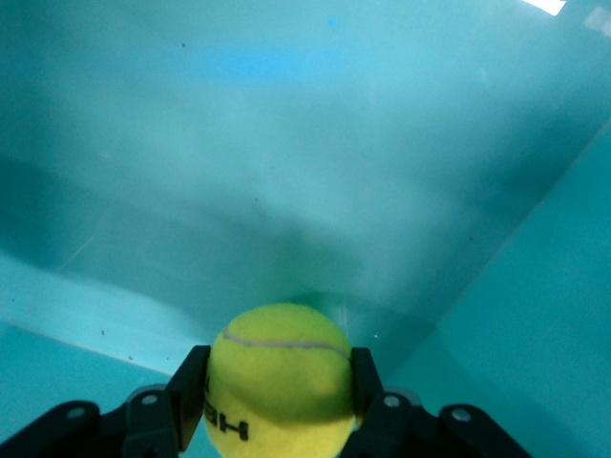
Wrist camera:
<question>Which has more distance from the camera: pixel column 261, row 180 or pixel column 303, row 364?
(a) pixel column 303, row 364
(b) pixel column 261, row 180</question>
<answer>b</answer>
<question>What distance is the blue bin at column 286, row 143 from the camera at?
(a) 0.067 m
(b) 0.143 m
(c) 0.031 m</question>
<answer>b</answer>
<question>Looking at this photo, what's the depth of the yellow-green tennis ball at column 282, row 367?
(a) 0.127 m
(b) 0.194 m</question>
<answer>a</answer>
<question>Looking at this photo, would you say pixel column 403, row 231 is nearer to the camera than pixel column 452, row 35?
(a) Yes
(b) No</question>
<answer>b</answer>
<question>Looking at this photo, what's the depth of pixel column 301, row 330?
(a) 0.063 m
(b) 0.137 m</question>
<answer>b</answer>
<question>Farther one, pixel column 42, row 222 or pixel column 179, row 435?
(a) pixel column 42, row 222
(b) pixel column 179, row 435</question>
<answer>a</answer>
